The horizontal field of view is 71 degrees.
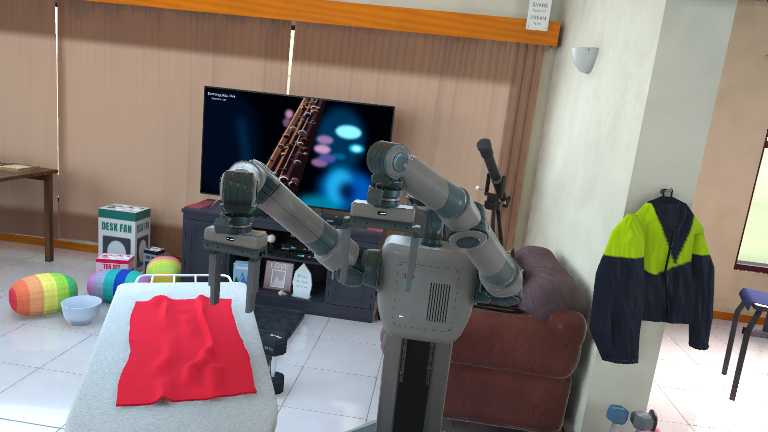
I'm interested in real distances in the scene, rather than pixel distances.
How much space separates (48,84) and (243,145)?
1815 millimetres

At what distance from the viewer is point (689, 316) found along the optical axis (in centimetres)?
212.7

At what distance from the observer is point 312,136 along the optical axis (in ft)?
12.32

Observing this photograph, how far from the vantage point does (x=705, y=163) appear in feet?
14.62

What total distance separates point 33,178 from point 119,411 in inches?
154.83

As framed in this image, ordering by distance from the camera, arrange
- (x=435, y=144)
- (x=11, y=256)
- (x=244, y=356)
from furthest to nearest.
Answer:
(x=11, y=256) → (x=435, y=144) → (x=244, y=356)

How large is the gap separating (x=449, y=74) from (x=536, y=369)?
233.5 centimetres

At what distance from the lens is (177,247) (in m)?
4.48

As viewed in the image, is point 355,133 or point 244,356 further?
point 355,133

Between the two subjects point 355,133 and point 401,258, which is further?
point 355,133

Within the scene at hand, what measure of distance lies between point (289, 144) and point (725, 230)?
3.67 meters

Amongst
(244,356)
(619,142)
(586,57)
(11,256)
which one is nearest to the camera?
(244,356)

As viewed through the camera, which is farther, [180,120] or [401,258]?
[180,120]

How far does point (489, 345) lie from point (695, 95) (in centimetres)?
129.3

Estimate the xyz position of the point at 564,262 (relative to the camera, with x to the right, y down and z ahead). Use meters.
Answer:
(0.996, 0.256, 2.972)

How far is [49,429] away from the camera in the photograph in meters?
2.29

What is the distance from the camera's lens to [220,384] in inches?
44.05

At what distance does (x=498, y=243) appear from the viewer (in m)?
1.42

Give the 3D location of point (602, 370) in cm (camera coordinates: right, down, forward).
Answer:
(92.8, 65.6, 229.0)

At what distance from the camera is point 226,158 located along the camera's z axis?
3850mm

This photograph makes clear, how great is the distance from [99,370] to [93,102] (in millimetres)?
3837

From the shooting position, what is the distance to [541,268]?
103.68 inches

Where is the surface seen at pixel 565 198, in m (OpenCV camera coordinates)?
(1.053, -0.102, 3.128)
